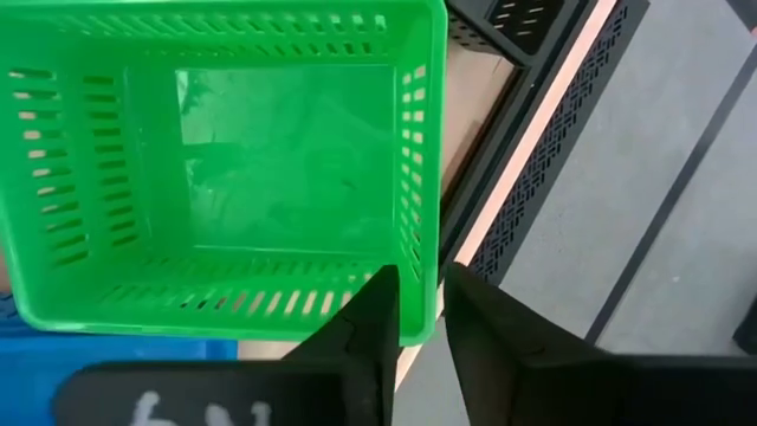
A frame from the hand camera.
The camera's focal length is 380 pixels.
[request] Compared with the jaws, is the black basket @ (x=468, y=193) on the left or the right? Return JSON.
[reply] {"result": "right"}
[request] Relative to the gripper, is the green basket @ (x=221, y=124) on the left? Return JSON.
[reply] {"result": true}
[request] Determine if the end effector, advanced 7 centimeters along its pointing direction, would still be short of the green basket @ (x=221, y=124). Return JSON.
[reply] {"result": true}
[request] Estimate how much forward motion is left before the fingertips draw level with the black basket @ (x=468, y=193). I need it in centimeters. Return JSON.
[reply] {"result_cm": 13.6}
